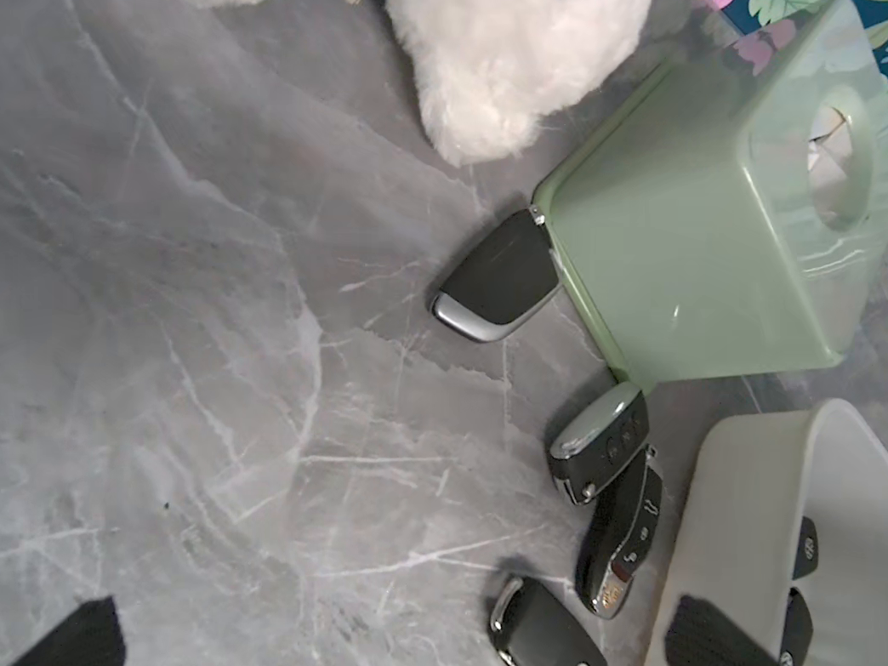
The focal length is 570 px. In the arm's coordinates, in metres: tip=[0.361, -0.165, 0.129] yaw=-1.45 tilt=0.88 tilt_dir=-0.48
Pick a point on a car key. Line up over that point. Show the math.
Car key: at (543, 644)
Going straight down, the gripper lands at: (212, 538)
Offset right in the image ≈ 0.135 m
Offset up in the image ≈ -0.049 m
Image right, in the arm's axes = (cos(yaw), sin(yaw)) = (cos(-1.45), sin(-1.45)) = (0.121, -0.993)
Image up, in the arm's axes = (-sin(yaw), cos(yaw)) = (0.993, 0.121)
Move = offset right × image right + offset up × image up = 0.135 × (0.121, -0.993) + (-0.049) × (0.993, 0.121) = (-0.032, -0.140) m
New position = tip + move = (0.361, -0.165) + (-0.032, -0.140) = (0.329, -0.305) m
Distance to move = √((-0.032)² + (-0.140)²) = 0.144 m
Lined up already (within 0.02 m)? 0.144 ≥ 0.02, so no
